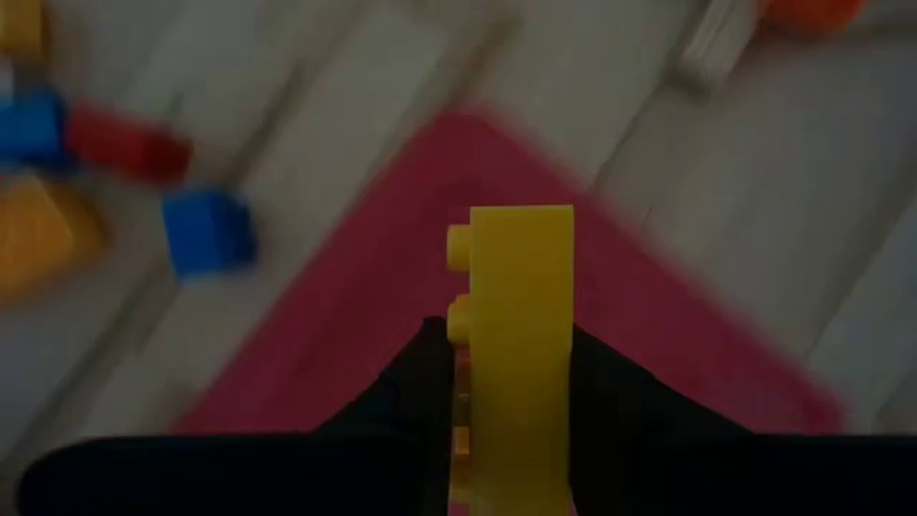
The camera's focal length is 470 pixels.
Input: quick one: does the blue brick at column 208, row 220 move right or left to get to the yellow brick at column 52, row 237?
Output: left
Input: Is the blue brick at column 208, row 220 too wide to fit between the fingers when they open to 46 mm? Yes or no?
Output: no
